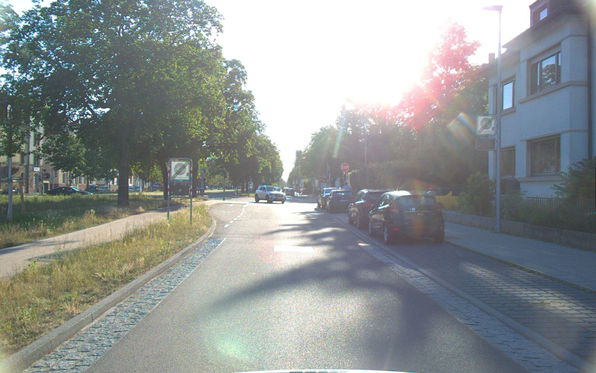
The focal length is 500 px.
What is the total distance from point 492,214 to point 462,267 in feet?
31.7

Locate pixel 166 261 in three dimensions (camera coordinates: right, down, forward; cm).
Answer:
(-266, 144, 978)

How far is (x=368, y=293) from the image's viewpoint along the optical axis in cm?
760

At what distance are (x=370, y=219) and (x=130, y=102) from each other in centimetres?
1105

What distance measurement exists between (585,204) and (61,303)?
1415 cm

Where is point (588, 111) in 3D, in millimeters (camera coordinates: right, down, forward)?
(9509, -2274, 16676)

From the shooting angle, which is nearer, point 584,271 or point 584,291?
point 584,291

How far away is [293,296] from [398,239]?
767cm

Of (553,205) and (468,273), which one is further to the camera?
(553,205)

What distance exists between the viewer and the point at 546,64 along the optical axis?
19955 mm

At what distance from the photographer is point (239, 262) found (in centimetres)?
1044

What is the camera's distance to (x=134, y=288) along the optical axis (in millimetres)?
7533

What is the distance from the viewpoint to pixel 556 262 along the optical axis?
1017 cm

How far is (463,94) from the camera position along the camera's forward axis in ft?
98.2

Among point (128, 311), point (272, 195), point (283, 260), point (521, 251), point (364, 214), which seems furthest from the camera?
point (272, 195)

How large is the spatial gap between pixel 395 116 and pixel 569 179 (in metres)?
35.1

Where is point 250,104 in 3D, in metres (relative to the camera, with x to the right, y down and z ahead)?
(-4.61, -6.59, 44.00)

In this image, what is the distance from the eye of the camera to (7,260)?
31.4ft

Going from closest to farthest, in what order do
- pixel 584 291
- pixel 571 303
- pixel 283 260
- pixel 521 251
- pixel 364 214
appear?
pixel 571 303 → pixel 584 291 → pixel 283 260 → pixel 521 251 → pixel 364 214

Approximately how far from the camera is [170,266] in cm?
949

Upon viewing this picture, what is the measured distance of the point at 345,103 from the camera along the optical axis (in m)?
52.0

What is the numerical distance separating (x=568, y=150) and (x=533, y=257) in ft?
24.9
